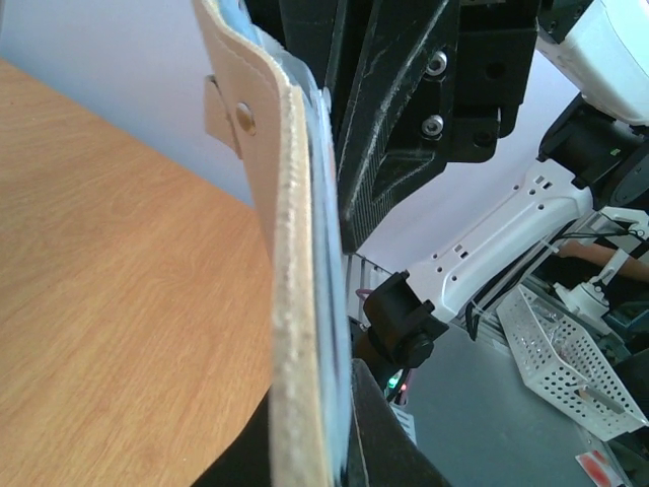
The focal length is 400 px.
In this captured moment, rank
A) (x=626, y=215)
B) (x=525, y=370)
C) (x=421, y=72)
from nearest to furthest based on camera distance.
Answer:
1. (x=421, y=72)
2. (x=626, y=215)
3. (x=525, y=370)

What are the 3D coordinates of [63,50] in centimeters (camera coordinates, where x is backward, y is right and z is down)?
(-65.9, -43.2, -31.9)

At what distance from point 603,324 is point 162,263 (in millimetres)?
1315

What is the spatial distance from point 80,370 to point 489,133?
1.185 ft

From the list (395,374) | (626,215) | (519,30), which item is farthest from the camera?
(626,215)

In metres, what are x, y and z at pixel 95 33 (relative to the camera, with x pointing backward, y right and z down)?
(-0.643, -0.369, -0.338)

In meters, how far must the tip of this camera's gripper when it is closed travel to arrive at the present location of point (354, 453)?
0.035

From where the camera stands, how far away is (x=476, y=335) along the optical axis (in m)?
0.764

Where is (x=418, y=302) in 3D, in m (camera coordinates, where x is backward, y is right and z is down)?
(-0.433, 0.106, 0.068)

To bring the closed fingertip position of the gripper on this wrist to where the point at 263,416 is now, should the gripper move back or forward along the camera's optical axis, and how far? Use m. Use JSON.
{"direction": "back", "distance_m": 0.029}

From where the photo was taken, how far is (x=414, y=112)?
4.92 inches

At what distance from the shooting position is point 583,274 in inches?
50.22

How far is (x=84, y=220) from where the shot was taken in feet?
1.545

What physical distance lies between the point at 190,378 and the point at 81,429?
0.332 ft

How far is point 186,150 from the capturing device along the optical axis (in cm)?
70.3

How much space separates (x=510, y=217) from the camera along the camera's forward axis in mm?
402

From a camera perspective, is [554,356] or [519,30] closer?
[519,30]

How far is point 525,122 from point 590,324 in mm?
869

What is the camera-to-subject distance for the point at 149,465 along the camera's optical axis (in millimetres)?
309

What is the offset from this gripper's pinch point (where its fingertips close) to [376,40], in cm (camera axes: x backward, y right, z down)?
(-0.6, 1.4, -8.5)

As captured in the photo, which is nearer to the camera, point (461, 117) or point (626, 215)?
point (461, 117)

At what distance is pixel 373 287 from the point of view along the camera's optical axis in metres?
0.720

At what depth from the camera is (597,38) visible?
24.5cm

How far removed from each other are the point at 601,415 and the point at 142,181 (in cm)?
86.2

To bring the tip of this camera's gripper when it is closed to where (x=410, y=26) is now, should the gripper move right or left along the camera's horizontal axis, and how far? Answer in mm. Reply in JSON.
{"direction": "right", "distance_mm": 22}

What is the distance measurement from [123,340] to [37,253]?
0.132m

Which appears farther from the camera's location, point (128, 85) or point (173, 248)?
point (128, 85)
